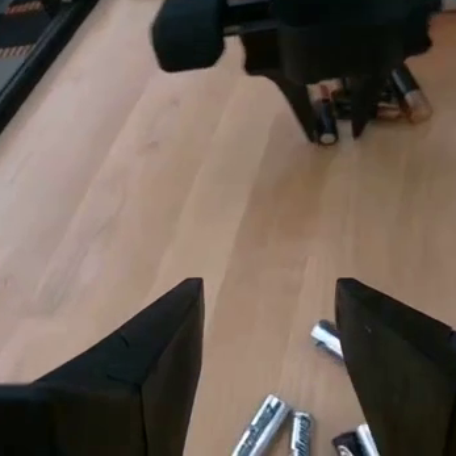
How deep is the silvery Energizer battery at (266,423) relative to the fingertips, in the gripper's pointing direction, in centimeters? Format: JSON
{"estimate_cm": 5.6}
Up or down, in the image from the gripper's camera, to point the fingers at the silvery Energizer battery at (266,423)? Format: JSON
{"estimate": "down"}
